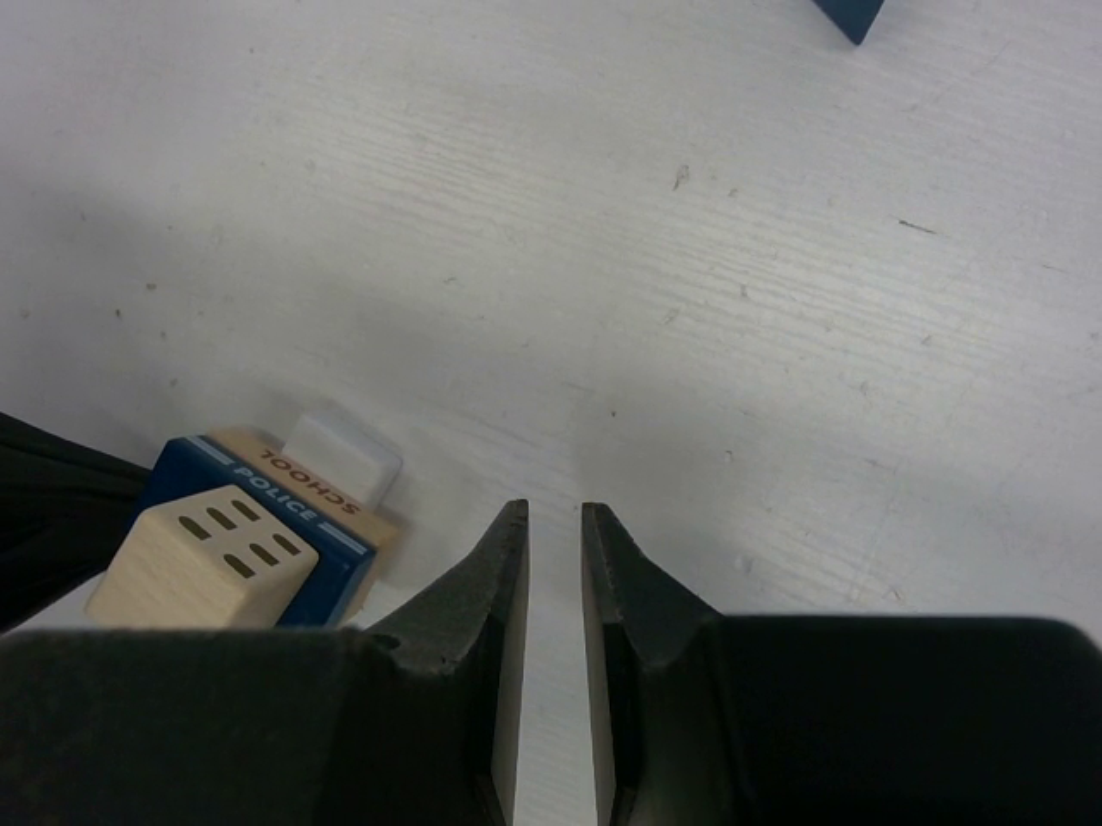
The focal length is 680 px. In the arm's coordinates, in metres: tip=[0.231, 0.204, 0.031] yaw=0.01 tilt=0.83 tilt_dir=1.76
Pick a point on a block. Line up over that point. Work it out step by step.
Block: at (209, 560)
Going straight down, the gripper lands at: (592, 475)
Gap right in the image: about -0.067 m
Gap up in the image: about -0.009 m
Image right, in the arm's axes = (cos(yaw), sin(yaw)) = (cos(0.01), sin(0.01)) = (1.000, 0.010)
Image up, in the arm's axes = (-sin(yaw), cos(yaw)) = (-0.010, 1.000)
Move = gap right * image right + gap up * image up = -0.067 * (1.000, 0.010) + (-0.009) * (-0.010, 1.000) = (-0.067, -0.010) m
New position = tip + move = (0.231, 0.204) + (-0.067, -0.010) = (0.164, 0.194) m
Length of the move = sqrt((-0.067)^2 + (-0.010)^2) = 0.068 m
Lined up before the move (within 0.02 m)? 0.068 >= 0.02, so no
